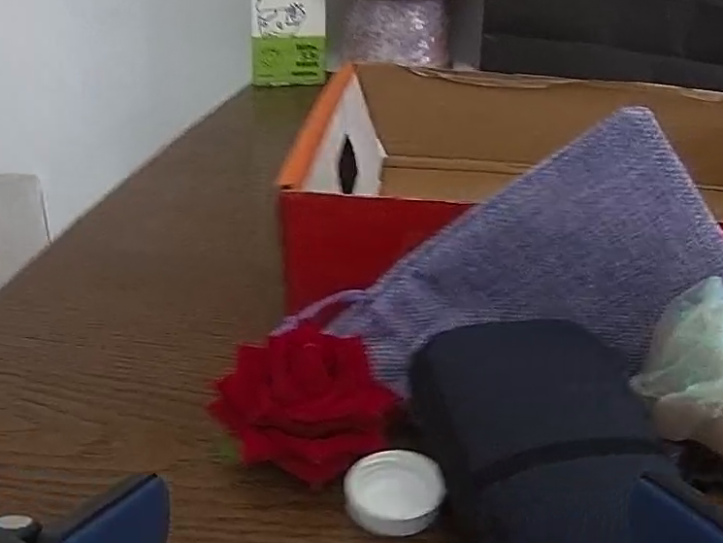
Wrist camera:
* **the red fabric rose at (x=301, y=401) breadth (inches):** 2
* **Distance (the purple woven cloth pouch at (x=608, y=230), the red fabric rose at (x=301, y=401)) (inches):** 5
